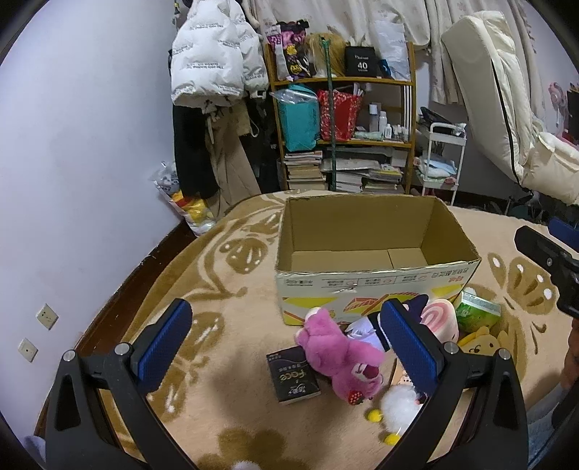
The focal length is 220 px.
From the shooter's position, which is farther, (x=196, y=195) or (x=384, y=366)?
(x=196, y=195)

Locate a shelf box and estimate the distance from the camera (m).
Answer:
(362, 61), 0.753 m

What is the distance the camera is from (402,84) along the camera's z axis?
0.754 metres

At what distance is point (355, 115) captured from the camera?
943 millimetres

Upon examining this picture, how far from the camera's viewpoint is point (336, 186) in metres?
1.134

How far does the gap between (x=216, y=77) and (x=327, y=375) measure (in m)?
0.867

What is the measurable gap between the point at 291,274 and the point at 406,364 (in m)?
0.146

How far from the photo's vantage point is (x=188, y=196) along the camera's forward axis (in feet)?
3.374

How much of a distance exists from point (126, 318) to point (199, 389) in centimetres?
95.1

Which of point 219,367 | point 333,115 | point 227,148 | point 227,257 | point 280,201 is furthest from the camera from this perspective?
point 227,148

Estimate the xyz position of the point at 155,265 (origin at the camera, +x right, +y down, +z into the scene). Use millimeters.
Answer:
(-724, 163, 1082)

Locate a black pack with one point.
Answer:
(293, 376)

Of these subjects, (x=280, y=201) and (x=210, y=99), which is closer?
(x=280, y=201)

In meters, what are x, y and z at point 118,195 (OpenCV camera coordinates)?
(-0.795, -0.191, 0.826)

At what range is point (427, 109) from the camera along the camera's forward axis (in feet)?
2.429

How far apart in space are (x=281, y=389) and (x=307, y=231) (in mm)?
236

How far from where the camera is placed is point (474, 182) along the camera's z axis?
3.631 feet

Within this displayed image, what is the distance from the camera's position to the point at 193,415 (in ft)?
0.612

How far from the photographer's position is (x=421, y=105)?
3.226ft
